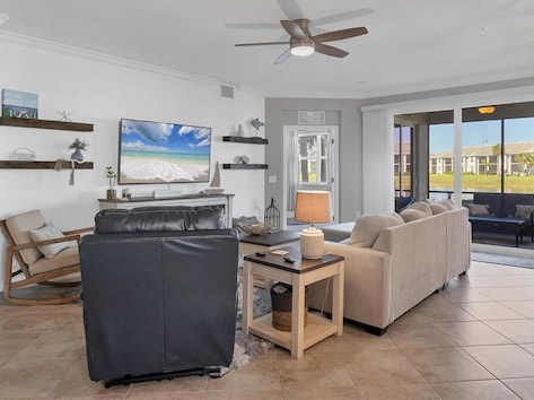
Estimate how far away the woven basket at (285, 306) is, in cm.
295.3
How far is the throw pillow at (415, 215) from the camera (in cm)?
364.5
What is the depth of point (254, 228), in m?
4.18
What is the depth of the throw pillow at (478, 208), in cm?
669.5
